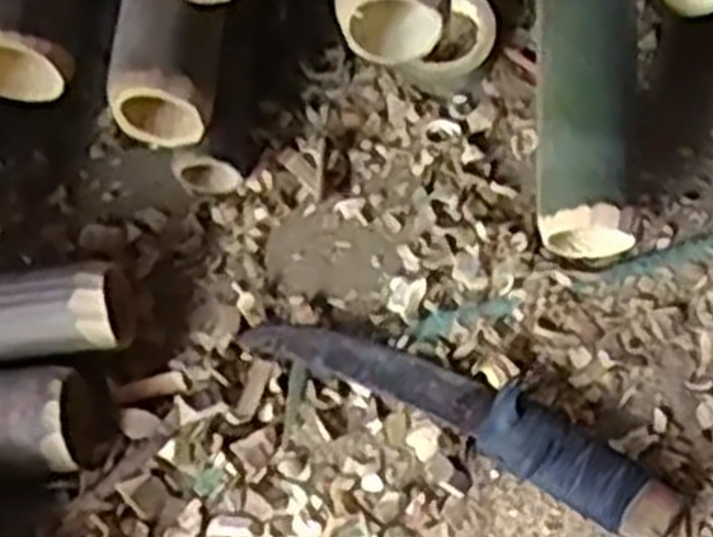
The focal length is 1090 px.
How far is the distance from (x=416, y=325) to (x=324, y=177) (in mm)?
129

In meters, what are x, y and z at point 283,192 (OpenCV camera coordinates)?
(-0.048, -0.050, 0.757)

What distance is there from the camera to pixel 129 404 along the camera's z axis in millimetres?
694

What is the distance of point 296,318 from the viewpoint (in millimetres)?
714

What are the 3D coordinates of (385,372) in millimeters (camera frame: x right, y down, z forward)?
(19, 65, 674)

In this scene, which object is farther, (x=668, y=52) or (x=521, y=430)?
(x=668, y=52)

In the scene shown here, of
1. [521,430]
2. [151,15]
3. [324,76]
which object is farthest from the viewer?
[324,76]

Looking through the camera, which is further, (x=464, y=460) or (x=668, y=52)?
(x=668, y=52)

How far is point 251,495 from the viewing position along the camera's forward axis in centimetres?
66.2

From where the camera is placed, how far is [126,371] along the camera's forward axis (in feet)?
2.310

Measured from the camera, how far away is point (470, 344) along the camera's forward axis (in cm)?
68.4

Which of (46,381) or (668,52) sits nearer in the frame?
(46,381)

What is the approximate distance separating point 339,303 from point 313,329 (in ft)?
0.087

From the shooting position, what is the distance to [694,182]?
2.358 feet

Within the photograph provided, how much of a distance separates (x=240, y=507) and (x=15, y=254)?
24.1 centimetres

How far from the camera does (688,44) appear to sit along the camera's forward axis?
750 mm

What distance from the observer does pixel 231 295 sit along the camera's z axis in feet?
2.400

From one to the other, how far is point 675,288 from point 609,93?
13.3cm

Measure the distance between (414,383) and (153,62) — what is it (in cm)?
24.9

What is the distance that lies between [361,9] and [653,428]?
0.972 ft

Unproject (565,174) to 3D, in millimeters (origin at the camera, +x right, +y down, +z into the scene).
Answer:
(124, -56, 641)

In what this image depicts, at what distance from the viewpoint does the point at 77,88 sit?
0.803 m

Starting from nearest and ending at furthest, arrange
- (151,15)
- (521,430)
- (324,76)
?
(521,430) → (151,15) → (324,76)
